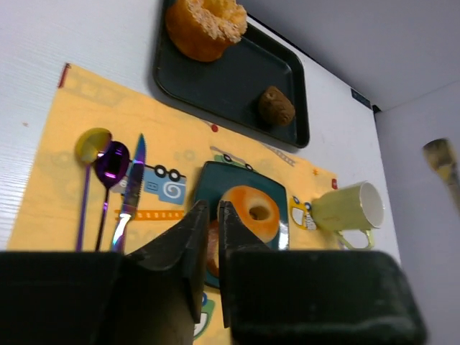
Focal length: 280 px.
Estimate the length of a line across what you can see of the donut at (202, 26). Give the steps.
True size ≈ 12.8 cm
Edges: (167, 30), (245, 30)
Size in the image = 245 − 167 = 78 px
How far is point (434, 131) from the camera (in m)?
0.77
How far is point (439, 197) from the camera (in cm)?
72.6
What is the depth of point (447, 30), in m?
0.63
